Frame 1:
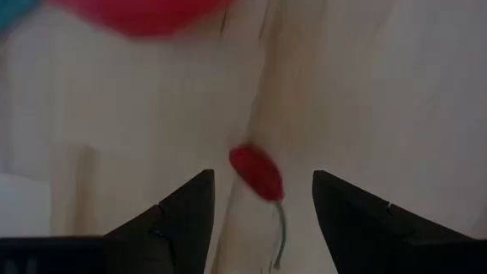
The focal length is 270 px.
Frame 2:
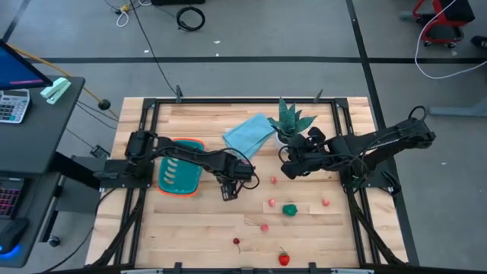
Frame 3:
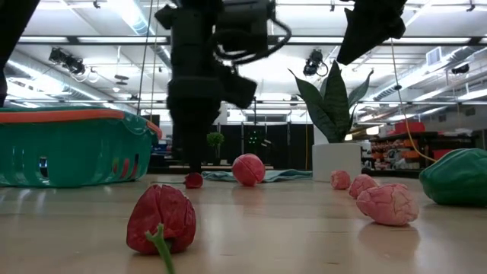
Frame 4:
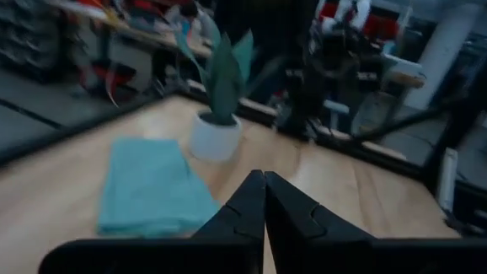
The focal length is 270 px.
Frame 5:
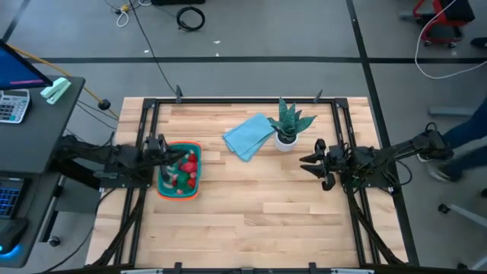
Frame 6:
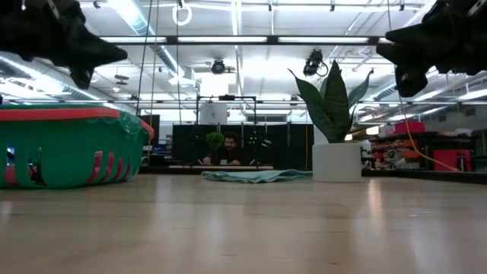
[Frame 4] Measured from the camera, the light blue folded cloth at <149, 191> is 38.9 centimeters away.
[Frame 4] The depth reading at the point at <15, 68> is 268.6 centimeters.
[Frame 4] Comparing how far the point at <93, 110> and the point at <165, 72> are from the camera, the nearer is the point at <93, 110>.
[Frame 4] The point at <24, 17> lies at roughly 244.5 centimeters from the camera.
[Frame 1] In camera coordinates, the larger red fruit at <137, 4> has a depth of 8.3 centimeters.
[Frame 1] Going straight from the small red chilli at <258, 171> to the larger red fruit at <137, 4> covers 8.3 centimeters.
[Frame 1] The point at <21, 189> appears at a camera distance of 13.8 centimeters.
